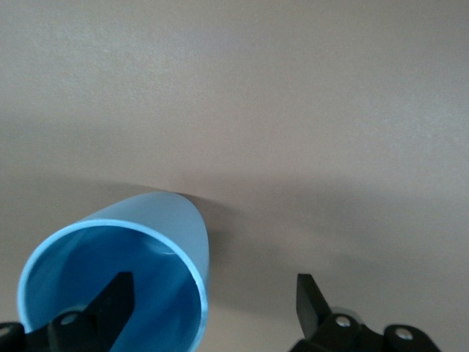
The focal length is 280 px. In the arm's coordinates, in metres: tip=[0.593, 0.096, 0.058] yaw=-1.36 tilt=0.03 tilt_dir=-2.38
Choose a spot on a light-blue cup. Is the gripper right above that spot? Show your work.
Light-blue cup: at (160, 258)
Going straight down, the gripper lands at: (220, 242)
Error right in the picture ≈ -0.048 m
Error up in the picture ≈ -0.011 m
Picture right, in the arm's axes = (cos(yaw), sin(yaw)) = (cos(-1.36), sin(-1.36)) = (0.209, -0.978)
Picture up, in the arm's axes = (-sin(yaw), cos(yaw)) = (0.978, 0.209)
Move = error right × picture right + error up × picture up = -0.048 × (0.209, -0.978) + (-0.011) × (0.978, 0.209) = (-0.021, 0.045) m
New position = tip + move = (0.593, 0.096) + (-0.021, 0.045) = (0.572, 0.141) m
Length of the move = √((-0.021)² + 0.045²) = 0.050 m
Lined up (within 0.02 m)? 0.050 ≥ 0.02, so no
